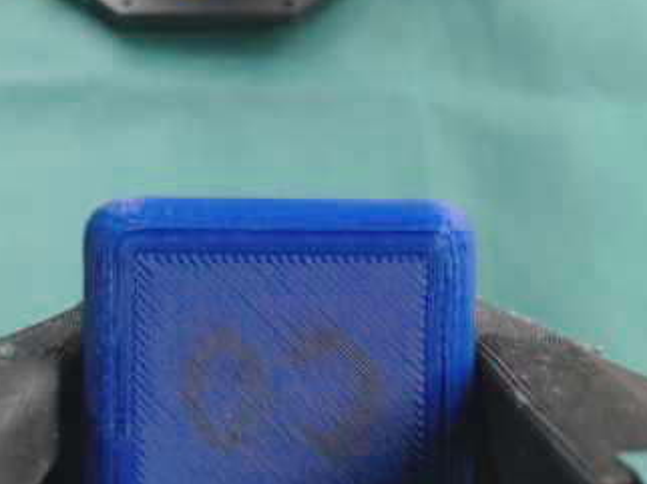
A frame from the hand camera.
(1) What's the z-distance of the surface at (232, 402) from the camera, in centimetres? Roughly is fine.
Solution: 15
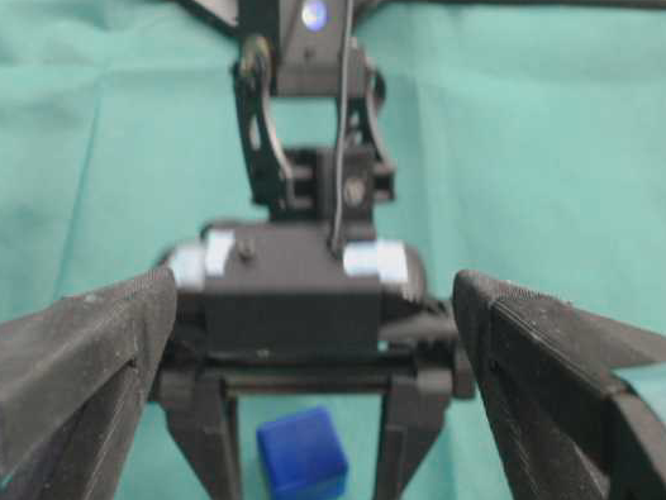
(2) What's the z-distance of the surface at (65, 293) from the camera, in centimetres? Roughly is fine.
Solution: 49
